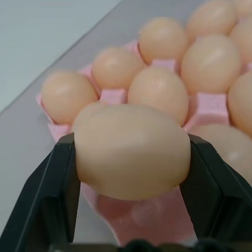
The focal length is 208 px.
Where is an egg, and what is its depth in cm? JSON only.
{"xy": [131, 152], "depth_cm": 7.3}
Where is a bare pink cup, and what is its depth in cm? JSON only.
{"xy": [149, 217], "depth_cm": 10.0}
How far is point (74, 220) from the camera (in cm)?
7.4
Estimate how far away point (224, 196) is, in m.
0.063
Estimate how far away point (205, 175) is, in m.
0.069
